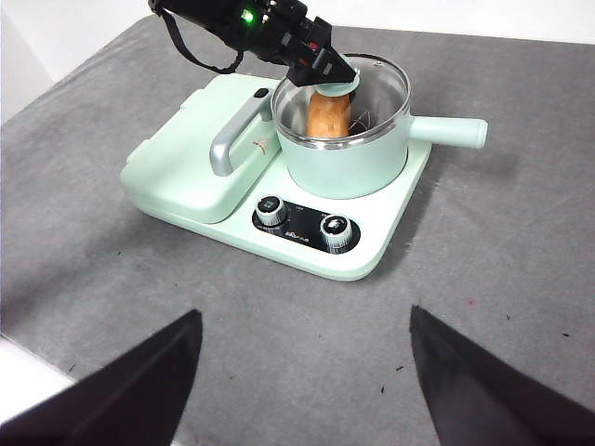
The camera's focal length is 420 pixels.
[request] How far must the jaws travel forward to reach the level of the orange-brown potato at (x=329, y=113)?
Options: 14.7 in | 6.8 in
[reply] 14.7 in
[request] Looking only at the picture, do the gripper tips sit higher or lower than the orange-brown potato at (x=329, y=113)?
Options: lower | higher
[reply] lower
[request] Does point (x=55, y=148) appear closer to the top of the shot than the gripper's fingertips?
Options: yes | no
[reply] yes
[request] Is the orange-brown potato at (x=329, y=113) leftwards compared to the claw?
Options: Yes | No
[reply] No
